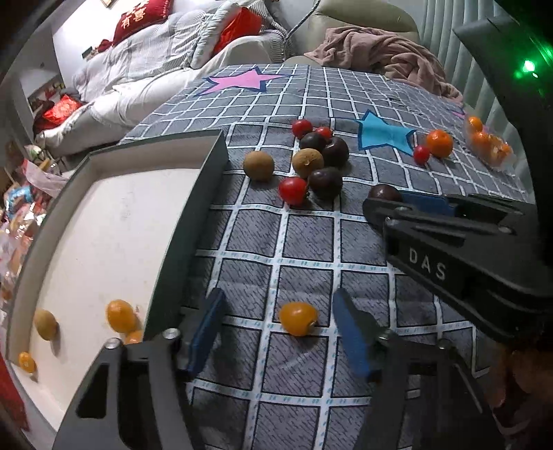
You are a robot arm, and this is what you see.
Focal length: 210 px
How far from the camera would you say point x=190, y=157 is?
roughly 19.3 centimeters

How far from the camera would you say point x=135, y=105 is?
roughly 86.8 centimeters

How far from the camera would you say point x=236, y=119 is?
roughly 25.6 centimeters

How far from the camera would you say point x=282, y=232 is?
roughly 15.2 centimeters

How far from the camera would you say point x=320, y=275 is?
roughly 13.3 centimeters

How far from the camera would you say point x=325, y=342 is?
roughly 11.1 centimeters

